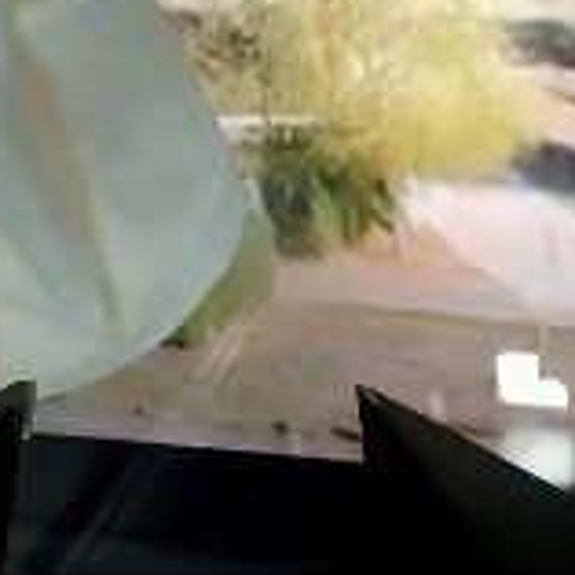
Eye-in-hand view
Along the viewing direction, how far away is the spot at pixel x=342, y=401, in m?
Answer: 0.212 m
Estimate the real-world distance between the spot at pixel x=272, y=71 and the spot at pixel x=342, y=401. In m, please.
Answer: 0.082 m
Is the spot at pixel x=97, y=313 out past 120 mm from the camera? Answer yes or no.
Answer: Yes
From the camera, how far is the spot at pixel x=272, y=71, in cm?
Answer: 18.5 cm
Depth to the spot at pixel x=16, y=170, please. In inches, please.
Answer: 8.1 in
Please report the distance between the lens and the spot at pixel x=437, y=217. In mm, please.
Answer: 187 mm
